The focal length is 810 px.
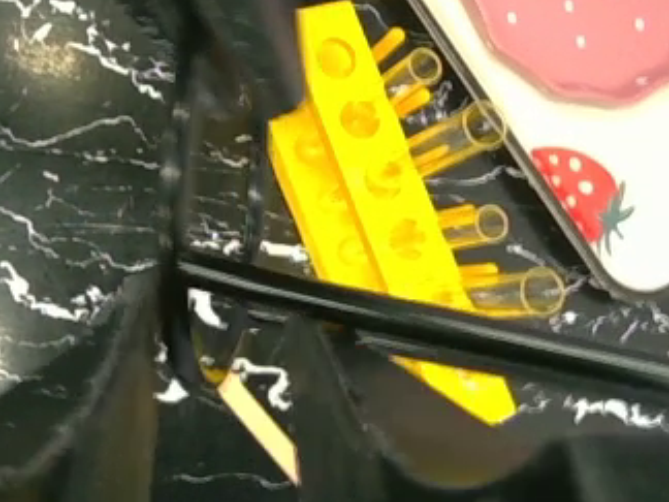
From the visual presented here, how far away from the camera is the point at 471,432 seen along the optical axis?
83 mm

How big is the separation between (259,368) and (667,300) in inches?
11.18

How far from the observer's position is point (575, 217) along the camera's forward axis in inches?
21.29

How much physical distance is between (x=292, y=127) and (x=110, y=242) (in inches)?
4.85

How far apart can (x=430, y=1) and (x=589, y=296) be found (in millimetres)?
215

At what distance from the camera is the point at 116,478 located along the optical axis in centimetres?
8.4

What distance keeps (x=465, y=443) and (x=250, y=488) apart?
1.314 ft

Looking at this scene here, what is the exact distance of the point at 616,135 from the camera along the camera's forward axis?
22.06 inches

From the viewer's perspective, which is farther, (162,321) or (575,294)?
(575,294)

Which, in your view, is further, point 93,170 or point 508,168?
point 508,168

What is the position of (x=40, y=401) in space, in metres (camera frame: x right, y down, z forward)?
(-0.032, 0.017, 0.087)

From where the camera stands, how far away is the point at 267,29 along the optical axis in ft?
0.43

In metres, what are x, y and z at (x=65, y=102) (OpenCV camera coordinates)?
(-0.152, -0.084, 0.438)

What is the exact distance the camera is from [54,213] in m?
0.43

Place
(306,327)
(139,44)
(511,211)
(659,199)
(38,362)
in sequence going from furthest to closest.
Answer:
(659,199), (511,211), (139,44), (38,362), (306,327)

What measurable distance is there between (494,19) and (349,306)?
0.44 m

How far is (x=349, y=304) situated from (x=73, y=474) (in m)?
0.06

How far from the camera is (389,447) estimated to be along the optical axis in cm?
7.7

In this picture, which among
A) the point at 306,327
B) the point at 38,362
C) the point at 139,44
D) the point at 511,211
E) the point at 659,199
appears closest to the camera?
the point at 306,327

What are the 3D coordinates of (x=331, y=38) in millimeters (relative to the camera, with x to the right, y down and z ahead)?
(-2, -106, 400)

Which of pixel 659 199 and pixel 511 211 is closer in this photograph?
pixel 511 211

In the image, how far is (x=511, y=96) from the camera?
1.747ft

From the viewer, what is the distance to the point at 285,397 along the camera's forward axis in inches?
18.47
